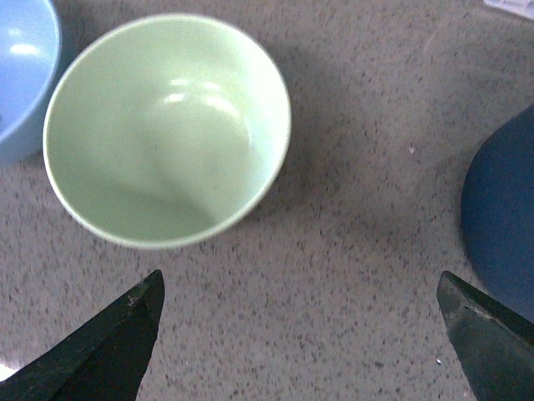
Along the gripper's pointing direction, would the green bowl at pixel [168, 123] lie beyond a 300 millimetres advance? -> No
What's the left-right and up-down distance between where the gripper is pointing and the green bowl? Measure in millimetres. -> 79 millimetres to the left, 2 millimetres up
